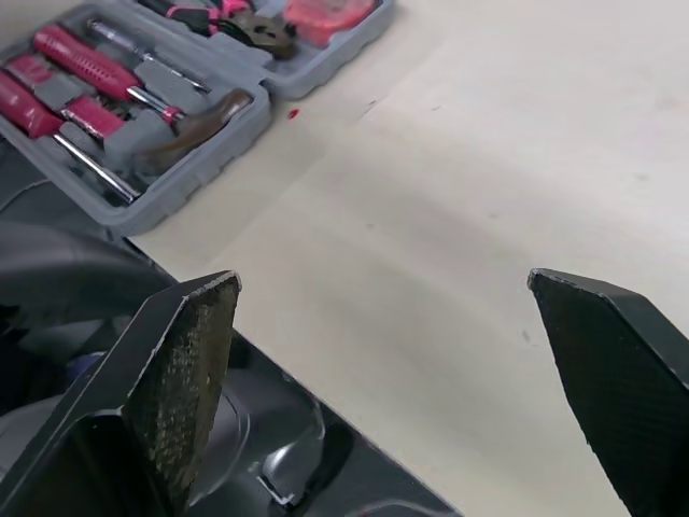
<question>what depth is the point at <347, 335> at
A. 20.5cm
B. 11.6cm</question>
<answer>A. 20.5cm</answer>
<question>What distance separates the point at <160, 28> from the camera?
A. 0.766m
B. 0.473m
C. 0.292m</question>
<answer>C. 0.292m</answer>
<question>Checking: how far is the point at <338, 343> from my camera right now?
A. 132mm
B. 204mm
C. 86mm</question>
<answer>B. 204mm</answer>
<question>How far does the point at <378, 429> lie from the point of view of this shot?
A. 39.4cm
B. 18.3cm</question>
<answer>B. 18.3cm</answer>
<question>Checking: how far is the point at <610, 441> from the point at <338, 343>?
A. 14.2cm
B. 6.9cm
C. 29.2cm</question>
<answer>A. 14.2cm</answer>
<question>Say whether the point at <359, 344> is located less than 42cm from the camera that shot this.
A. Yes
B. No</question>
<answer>A. Yes</answer>
